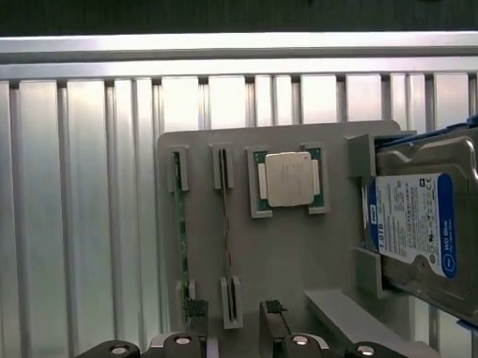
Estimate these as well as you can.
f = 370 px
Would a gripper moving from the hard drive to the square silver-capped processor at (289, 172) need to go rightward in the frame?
no
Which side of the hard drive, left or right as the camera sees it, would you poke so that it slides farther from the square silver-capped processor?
left
